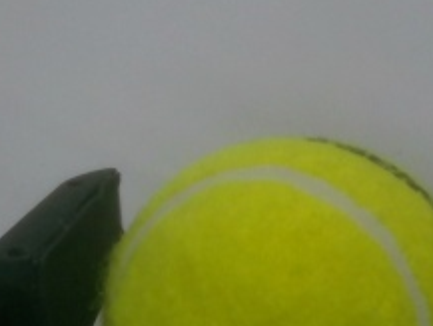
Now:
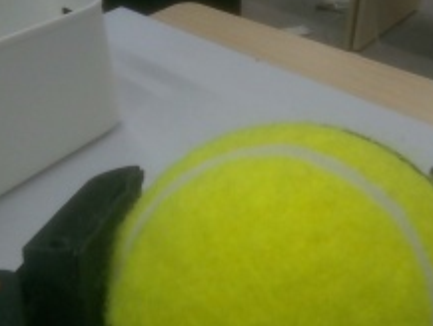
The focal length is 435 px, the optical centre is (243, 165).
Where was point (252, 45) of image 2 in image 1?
out of view
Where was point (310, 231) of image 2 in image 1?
moved
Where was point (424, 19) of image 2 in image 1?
out of view
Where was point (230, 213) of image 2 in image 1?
moved
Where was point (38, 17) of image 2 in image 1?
out of view
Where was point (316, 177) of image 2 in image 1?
moved
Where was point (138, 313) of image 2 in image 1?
moved
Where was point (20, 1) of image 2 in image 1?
out of view
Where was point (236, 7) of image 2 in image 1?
out of view
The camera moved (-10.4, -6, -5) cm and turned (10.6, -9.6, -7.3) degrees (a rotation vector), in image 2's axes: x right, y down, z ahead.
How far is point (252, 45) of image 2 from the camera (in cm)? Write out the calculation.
Match in image 1: out of view, so can't triangulate
Depth by eye: about 46.4 cm
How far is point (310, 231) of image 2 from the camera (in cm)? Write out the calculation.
Match in image 1: it moved, so can't triangulate
Depth by eye: about 5.4 cm
